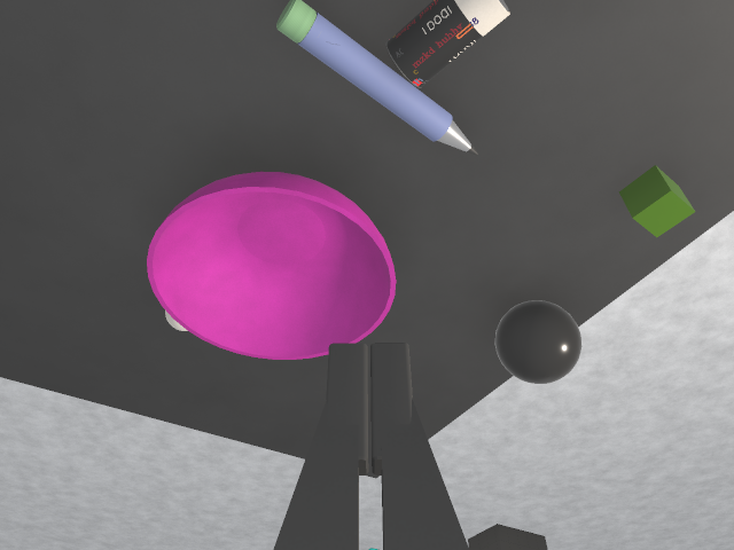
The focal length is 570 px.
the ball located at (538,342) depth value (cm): 36.4
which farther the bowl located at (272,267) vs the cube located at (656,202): bowl
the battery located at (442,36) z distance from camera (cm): 24.6
